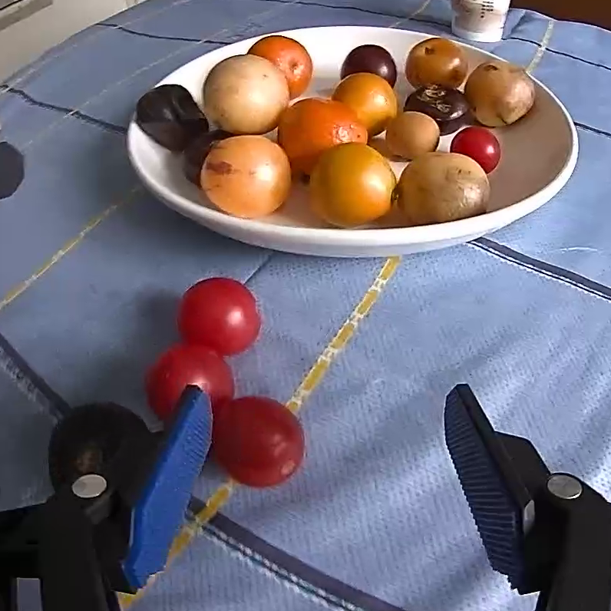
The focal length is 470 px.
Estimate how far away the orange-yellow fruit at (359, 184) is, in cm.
19.9
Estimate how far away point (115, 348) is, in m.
0.184
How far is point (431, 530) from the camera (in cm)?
13.4
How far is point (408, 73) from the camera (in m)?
0.301
